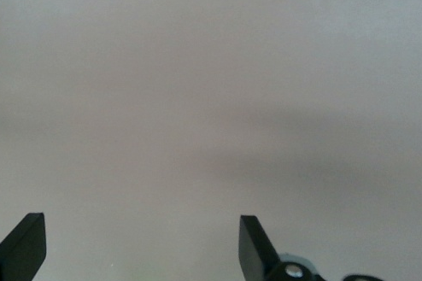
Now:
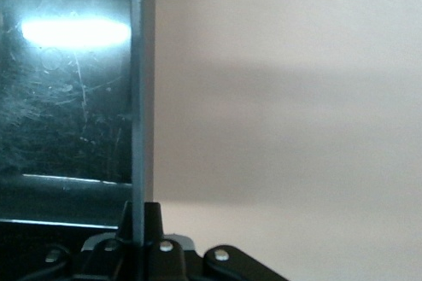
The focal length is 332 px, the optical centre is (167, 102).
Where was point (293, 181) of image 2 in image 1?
[198, 74]
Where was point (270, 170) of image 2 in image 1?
[183, 65]
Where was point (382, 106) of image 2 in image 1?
[255, 26]
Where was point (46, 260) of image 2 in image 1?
on the gripper
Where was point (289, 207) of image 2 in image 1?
[196, 92]
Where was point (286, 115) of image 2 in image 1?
[193, 28]
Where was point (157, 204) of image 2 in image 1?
on the gripper
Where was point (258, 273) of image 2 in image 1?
on the gripper
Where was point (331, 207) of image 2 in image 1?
[224, 95]
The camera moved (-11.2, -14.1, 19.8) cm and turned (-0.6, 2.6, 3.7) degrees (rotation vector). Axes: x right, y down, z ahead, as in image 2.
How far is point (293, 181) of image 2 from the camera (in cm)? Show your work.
Same point in image 1: (198, 74)
Lens distortion: small
With the camera's turn undone = (198, 74) rotated by (0.6, -2.6, -3.7) degrees = (181, 69)
Shift in x = 181 - 293 = -112 px
Pixels from centre = 181 - 167 = 14 px
Depth = (focal length * move right - pixels from centre * move ahead) / shift = (332 * (-11.2) - 14 * 19.8) / (-112) = (-3718.4 - 277.2) / (-112) = -3995.6 / (-112) = 35.7 cm
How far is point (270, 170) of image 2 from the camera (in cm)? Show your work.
Same point in image 1: (183, 65)
Lens distortion: small
With the camera's turn undone = (183, 65) rotated by (0.6, -2.6, -3.7) degrees = (165, 61)
Shift in y = 61 - 170 = -109 px
Pixels from centre = 61 - 102 = -41 px
Depth = (focal length * move down - pixels from centre * move ahead) / shift = (332 * (-14.1) - (-41) * 19.8) / (-109) = (-4681.2 - (-811.8)) / (-109) = -3869.4 / (-109) = 35.5 cm
